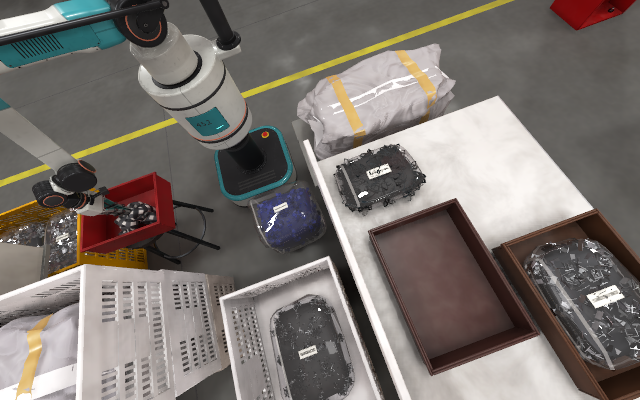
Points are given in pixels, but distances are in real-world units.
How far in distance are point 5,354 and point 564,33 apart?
3378mm

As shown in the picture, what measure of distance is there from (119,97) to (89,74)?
0.539 meters

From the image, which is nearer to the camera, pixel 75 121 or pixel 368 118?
pixel 368 118

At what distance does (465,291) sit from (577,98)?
6.178 feet

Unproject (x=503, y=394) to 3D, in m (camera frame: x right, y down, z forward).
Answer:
(0.427, 0.453, 0.551)

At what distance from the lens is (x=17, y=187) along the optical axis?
1.884m

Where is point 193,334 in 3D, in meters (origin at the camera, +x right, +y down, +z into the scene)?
(-0.500, 0.532, 0.934)

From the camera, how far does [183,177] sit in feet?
5.681

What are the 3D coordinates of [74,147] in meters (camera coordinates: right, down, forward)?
(-2.038, -0.436, 1.962)

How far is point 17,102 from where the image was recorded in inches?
88.58

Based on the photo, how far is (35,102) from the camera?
221.9 cm

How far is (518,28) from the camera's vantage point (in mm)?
1849

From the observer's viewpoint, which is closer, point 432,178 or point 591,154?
point 432,178

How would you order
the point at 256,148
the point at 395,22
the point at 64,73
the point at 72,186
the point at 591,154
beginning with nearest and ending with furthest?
the point at 72,186
the point at 256,148
the point at 591,154
the point at 395,22
the point at 64,73

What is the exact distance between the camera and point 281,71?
1.986 metres

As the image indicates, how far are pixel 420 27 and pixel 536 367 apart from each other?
2.343 m

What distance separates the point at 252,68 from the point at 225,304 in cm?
194.1

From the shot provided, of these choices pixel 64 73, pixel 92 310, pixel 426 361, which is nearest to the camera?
pixel 426 361

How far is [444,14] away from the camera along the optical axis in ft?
6.544

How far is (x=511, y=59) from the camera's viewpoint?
5.756 ft

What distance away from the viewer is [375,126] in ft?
2.803

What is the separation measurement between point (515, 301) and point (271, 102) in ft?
6.141

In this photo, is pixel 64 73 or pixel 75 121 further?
pixel 64 73
